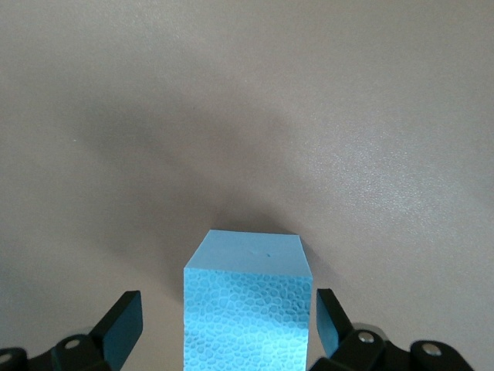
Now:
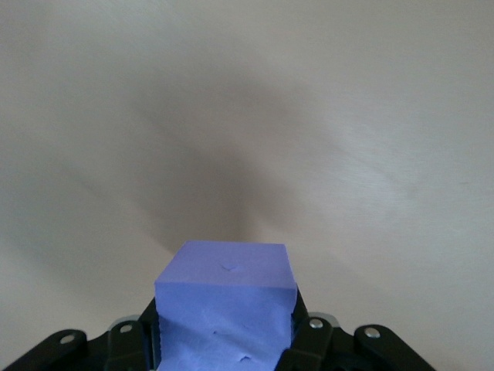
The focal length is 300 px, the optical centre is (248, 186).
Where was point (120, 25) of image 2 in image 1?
out of view
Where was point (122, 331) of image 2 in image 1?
on the gripper
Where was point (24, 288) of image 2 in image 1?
[91, 228]
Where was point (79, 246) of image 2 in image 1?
[179, 160]
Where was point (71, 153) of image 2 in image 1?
[181, 20]
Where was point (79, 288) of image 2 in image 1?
[173, 224]
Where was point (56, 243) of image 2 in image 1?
[146, 156]
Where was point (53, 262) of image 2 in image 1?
[138, 186]
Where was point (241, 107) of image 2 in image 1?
out of view
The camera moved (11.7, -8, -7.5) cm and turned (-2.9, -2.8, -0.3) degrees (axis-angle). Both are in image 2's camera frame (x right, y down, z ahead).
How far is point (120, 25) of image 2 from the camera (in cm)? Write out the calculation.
In image 1: out of view, so can't triangulate
Depth by eye ≈ 22.2 cm
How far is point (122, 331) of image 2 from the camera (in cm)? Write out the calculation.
In image 1: it moves with the camera, so can't triangulate
Depth by eye ≈ 11.0 cm
